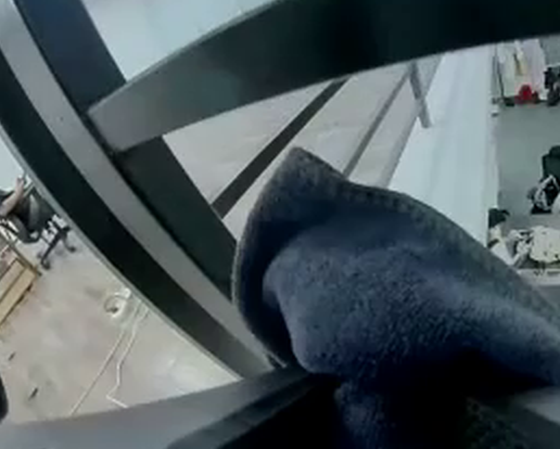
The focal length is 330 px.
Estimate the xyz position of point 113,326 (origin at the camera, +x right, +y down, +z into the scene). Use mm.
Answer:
(-882, 525, 1706)

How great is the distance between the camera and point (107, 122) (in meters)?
0.23

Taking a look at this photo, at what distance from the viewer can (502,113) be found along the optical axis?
19.650 ft

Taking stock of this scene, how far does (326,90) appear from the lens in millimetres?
713

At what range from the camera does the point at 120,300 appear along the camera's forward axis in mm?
1863

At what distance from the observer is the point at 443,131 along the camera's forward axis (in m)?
1.35

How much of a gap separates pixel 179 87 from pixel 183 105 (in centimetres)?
1.0

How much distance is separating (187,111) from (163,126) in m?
0.03

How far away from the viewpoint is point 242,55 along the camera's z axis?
0.453 feet

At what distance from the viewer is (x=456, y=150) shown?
1.19 m

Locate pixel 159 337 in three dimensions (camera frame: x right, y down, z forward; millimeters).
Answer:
(-549, 496, 1472)

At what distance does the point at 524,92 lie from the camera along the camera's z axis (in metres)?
5.85

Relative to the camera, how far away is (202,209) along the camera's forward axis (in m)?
0.28

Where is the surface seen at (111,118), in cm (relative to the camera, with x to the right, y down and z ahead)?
(-12.0, -7.1, 22.4)

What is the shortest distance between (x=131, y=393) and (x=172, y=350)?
0.794ft
